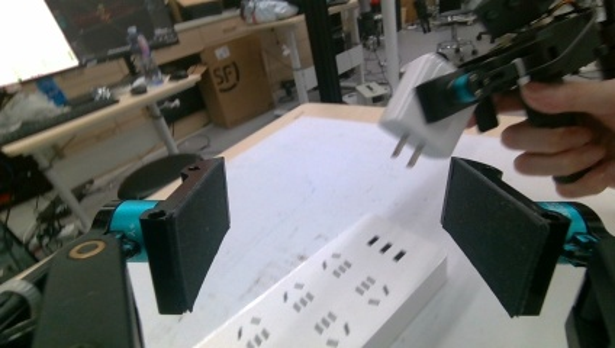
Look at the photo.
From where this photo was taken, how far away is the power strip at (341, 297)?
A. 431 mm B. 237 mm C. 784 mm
B.
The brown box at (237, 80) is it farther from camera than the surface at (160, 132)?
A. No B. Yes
B.
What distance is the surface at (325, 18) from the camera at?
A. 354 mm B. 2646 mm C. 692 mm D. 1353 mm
D.
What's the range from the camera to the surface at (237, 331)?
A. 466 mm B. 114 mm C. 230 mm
C.
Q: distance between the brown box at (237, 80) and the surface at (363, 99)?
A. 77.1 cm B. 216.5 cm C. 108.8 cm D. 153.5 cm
C.
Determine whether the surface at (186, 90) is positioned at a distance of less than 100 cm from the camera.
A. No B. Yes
A.
